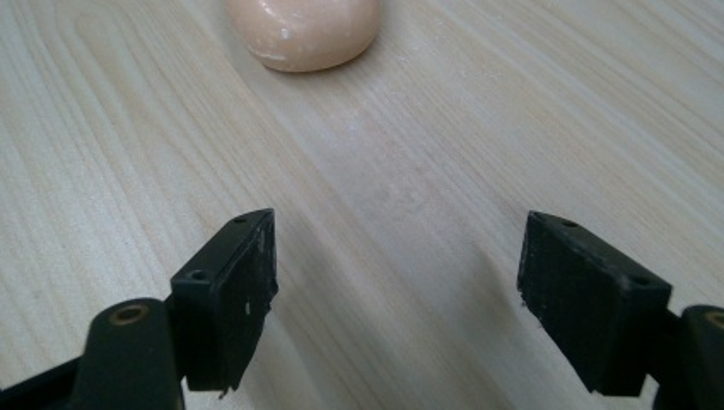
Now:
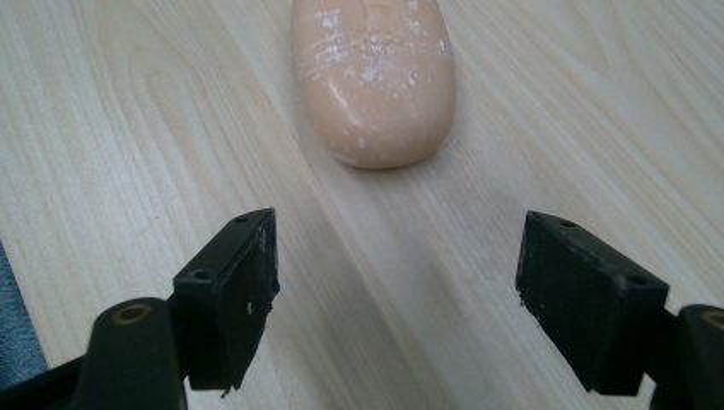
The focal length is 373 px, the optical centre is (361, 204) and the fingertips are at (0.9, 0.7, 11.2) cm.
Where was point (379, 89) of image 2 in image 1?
out of view
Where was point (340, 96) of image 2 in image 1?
out of view
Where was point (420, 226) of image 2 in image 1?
[362, 123]
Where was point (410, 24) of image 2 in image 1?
out of view
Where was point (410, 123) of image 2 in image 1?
[332, 8]
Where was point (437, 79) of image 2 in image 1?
out of view
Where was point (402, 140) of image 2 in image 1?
[326, 26]
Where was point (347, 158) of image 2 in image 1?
[275, 55]
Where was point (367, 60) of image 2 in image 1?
out of view
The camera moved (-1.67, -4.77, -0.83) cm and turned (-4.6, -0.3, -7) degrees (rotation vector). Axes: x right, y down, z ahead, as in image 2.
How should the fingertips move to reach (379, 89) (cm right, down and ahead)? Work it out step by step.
Match in image 1: out of view, so can't triangulate
Estimated depth ≈ 12.3 cm
Right of the camera = (x - centre x) × depth / focal length = (379 - 361) × 12.3 / 373 = 0.6 cm
Down from the camera = (y - centre y) × depth / focal length = (89 - 204) × 12.3 / 373 = -3.8 cm
Offset = (right, down, depth) - fingertips = (0.6, -3.8, 12.3) - (0.9, 0.7, 11.2) = (-0.3, -4.5, 1.1) cm
Is that point where the fingertips would close? no
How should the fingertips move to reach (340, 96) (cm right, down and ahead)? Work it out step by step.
Match in image 1: out of view, so can't triangulate
Estimated depth ≈ 12.3 cm
Right of the camera = (x - centre x) × depth / focal length = (340 - 361) × 12.3 / 373 = -0.7 cm
Down from the camera = (y - centre y) × depth / focal length = (96 - 204) × 12.3 / 373 = -3.6 cm
Offset = (right, down, depth) - fingertips = (-0.7, -3.6, 12.3) - (0.9, 0.7, 11.2) = (-1.6, -4.3, 1.1) cm
Is that point where the fingertips would close? no
